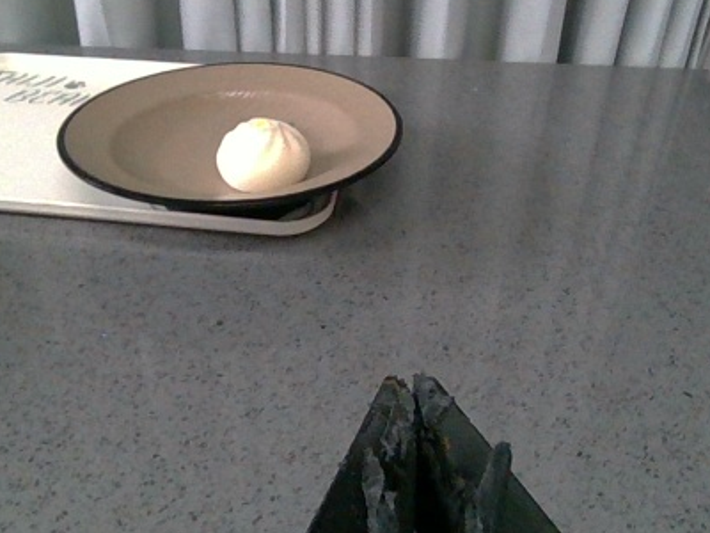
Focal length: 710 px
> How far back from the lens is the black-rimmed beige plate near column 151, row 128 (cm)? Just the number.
50.2
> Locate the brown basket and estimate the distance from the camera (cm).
Not found.
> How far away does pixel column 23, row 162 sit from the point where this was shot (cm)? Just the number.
50.7
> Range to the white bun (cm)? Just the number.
42.3
